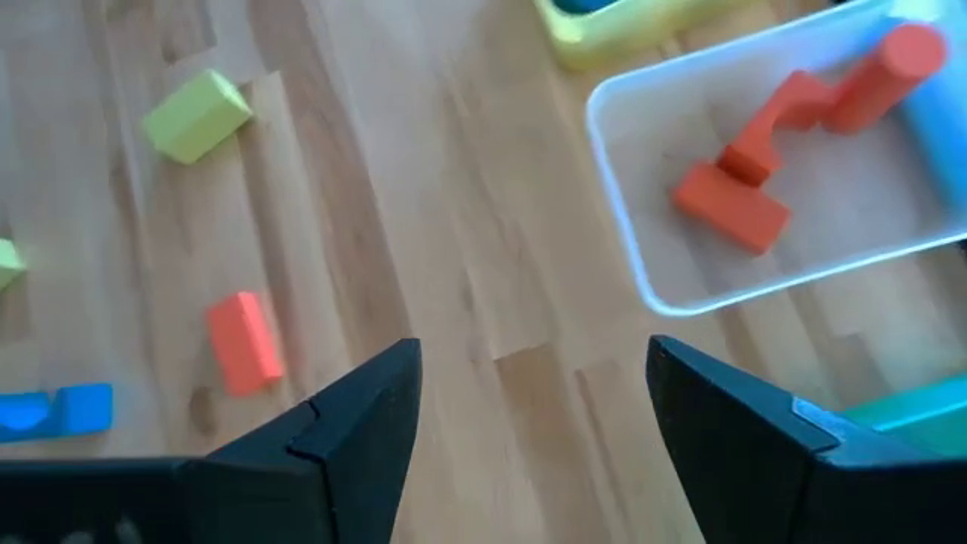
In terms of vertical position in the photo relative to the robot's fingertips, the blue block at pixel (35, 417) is further down.
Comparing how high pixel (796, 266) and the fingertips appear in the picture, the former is higher.
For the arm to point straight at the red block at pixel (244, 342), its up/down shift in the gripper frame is 0.09 m down.
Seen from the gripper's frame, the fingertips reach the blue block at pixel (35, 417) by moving 0.31 m to the left, 0.15 m down and 0.17 m forward.
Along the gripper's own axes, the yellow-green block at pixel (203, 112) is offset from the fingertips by 0.21 m to the left, 0.04 m up and 0.25 m forward.
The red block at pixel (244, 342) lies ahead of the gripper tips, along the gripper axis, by 0.18 m.
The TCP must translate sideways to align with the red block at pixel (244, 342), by 0.17 m to the left.
